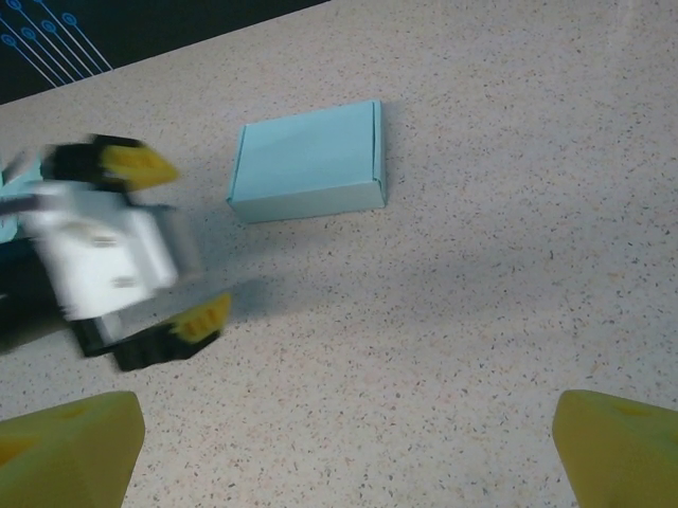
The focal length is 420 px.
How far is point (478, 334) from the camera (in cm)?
32.5
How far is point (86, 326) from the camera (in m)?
0.237
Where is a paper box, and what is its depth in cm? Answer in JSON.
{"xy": [307, 159], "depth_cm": 40.1}
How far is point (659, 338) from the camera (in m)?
0.291
